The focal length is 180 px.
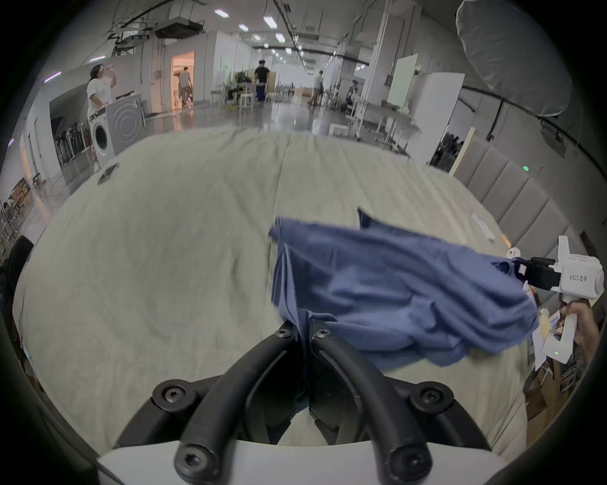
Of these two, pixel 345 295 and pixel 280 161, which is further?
pixel 280 161

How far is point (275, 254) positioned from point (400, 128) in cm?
415.9

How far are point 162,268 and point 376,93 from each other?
19.887 ft

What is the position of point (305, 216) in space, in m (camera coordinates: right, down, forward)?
(0.004, -0.049, 0.332)

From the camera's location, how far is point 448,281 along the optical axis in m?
0.24

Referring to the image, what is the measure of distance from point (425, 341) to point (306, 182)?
1.308 feet

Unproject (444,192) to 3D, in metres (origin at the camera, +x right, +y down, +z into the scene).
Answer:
(0.606, -0.218, 0.602)

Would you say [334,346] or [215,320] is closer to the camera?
[334,346]

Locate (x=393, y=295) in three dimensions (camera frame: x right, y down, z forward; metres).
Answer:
(0.124, 0.073, 0.224)

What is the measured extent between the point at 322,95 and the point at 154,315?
718.9 cm

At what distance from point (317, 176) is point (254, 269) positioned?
12.48 inches

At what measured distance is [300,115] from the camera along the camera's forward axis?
366.2 cm

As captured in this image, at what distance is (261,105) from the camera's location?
4.13 meters

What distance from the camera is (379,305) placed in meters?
0.22

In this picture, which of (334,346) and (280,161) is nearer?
(334,346)

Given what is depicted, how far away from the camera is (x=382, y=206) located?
0.41 m

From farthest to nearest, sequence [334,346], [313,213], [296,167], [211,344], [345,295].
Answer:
[296,167] → [313,213] → [345,295] → [211,344] → [334,346]

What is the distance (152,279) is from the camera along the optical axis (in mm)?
197

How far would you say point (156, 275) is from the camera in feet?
0.67

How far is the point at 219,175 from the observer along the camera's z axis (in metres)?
0.40

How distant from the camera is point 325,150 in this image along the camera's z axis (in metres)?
0.61

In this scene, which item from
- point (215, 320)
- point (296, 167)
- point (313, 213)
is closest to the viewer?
point (215, 320)

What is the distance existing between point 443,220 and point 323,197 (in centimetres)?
38.8
